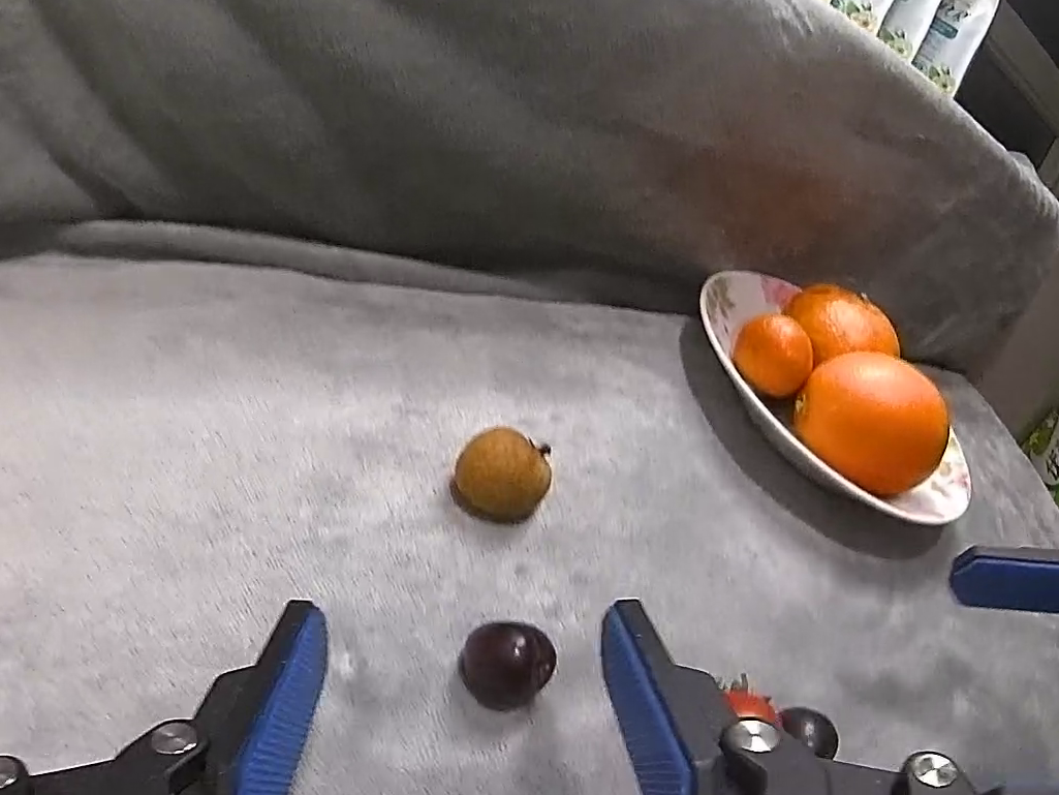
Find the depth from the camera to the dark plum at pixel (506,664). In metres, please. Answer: The dark plum at pixel (506,664) sits about 0.148 m away.
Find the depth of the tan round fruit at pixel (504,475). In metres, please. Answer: The tan round fruit at pixel (504,475) sits about 0.186 m away.
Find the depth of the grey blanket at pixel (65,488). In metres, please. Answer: The grey blanket at pixel (65,488) sits about 0.157 m away.
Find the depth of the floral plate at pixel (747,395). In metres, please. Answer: The floral plate at pixel (747,395) sits about 0.239 m away.
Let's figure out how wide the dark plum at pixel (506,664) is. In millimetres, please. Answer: About 23 mm across.
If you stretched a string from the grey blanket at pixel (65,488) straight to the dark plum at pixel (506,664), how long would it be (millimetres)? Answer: roughly 132 mm
